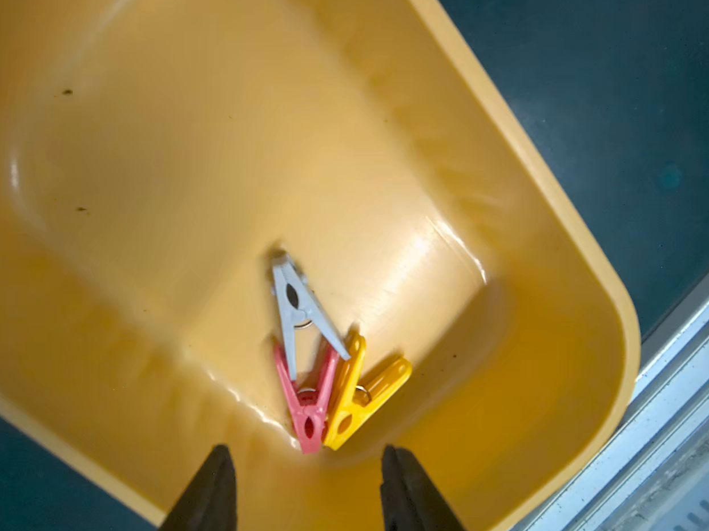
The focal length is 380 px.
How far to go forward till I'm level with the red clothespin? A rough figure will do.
Looks like 8 centimetres.

